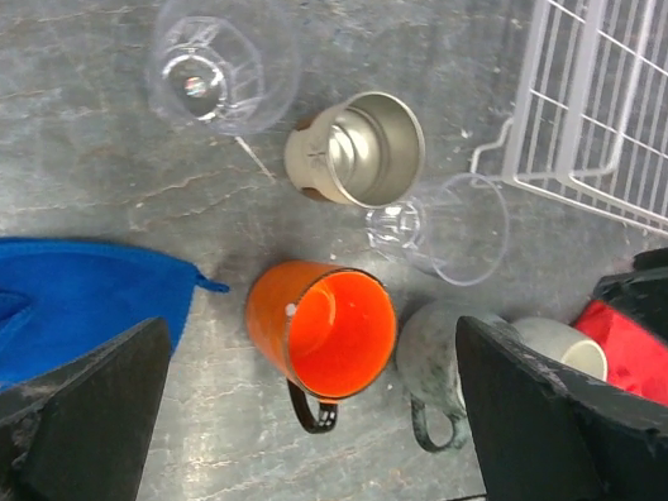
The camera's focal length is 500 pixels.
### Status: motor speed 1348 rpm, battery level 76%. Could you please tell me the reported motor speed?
The reported motor speed is 1348 rpm.

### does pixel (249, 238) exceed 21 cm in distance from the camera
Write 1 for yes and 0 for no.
1

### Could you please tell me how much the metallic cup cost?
I'm sorry, but I can't tell its price from a photo.

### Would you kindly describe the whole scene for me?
Seen from above, a mottled grey surface holds an orange mug with a dark handle, a greyish mug, a metallic cup, a pale cup and two clear glasses. A blue cloth item lies on the left, a white wire rack is at the upper right, and something red is partly visible on the right. Dark gripper fingers reach in from the bottom corners.

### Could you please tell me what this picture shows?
It shows several mugs, cups and clear glasses on a mottled grey surface, along with a blue cloth item, a white wire rack and dark gripper fingers at the bottom edge.

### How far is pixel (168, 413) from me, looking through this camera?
Around 36.0 cm

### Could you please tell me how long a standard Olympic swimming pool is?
A standard Olympic swimming pool is 50 metres long.

